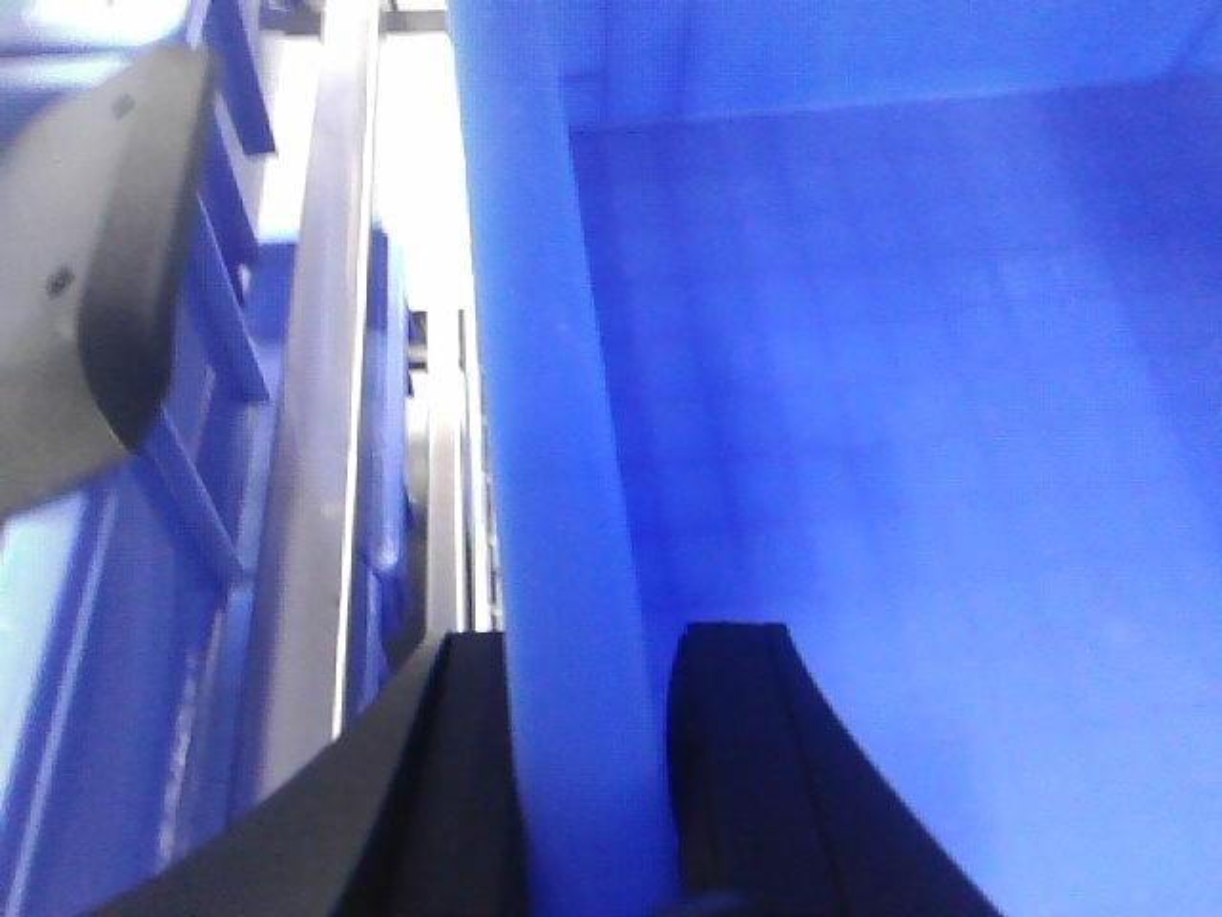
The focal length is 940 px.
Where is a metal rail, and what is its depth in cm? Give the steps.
Pixel: (314, 442)
Edge pixels: (283, 397), (361, 401)
Apparent size = sqrt((361 - 283)^2 + (401 - 397)^2) = 78 px
True size ≈ 3.5 cm
Depth = focal length * true size / apparent size = 940 * 3.5 / 78 = 42.2 cm
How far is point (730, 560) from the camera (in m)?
0.270
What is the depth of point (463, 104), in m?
0.137
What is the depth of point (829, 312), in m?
0.300
